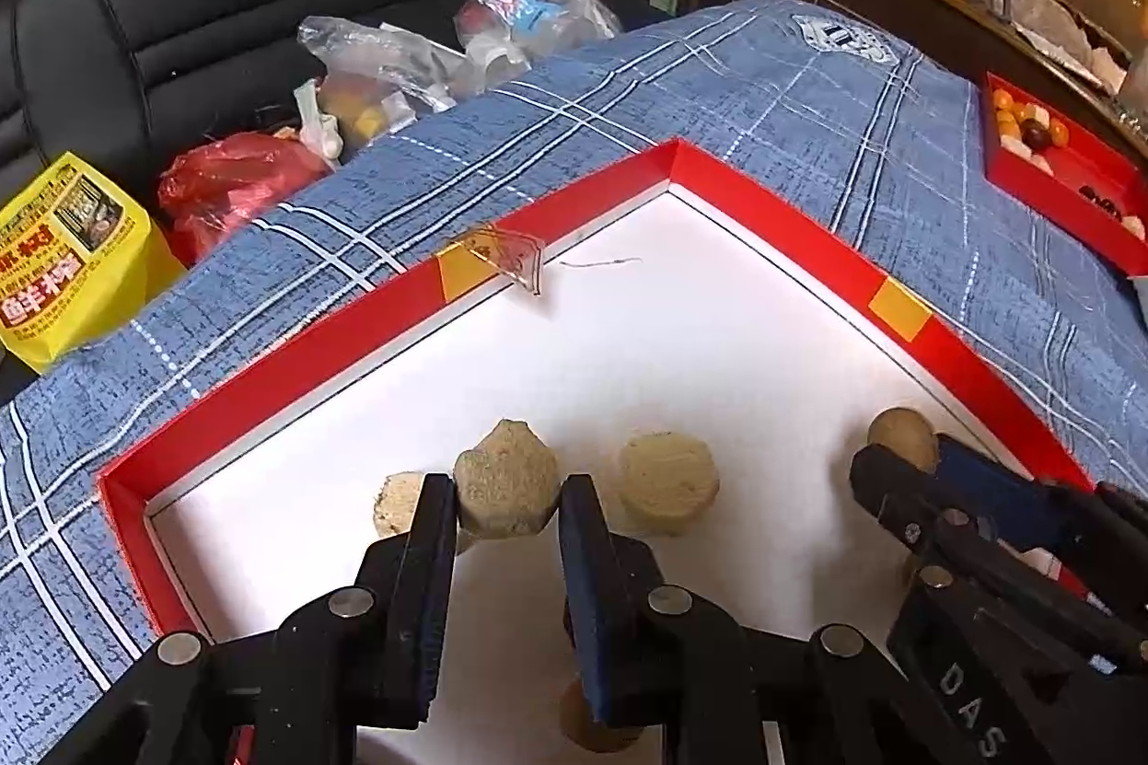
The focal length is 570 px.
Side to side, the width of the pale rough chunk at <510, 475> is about 2.2 centimetres.
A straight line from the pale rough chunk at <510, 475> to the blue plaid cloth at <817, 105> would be 36.9 centimetres long.
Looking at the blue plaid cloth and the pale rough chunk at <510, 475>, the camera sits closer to the pale rough chunk.
